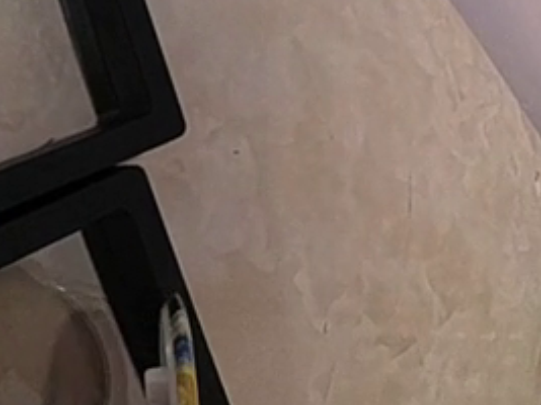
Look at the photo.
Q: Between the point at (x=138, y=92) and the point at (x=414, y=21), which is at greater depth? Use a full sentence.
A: For the point at (x=138, y=92) versus the point at (x=414, y=21), the deeper object is the point at (x=414, y=21).
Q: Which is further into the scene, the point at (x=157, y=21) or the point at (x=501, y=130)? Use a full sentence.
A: Of the two, the point at (x=157, y=21) and the point at (x=501, y=130), the farther is the point at (x=501, y=130).
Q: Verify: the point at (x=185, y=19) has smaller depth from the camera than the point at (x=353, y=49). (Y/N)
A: Y
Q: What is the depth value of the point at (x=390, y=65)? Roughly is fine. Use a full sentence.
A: The distance from the camera to the point at (x=390, y=65) is 227 millimeters.
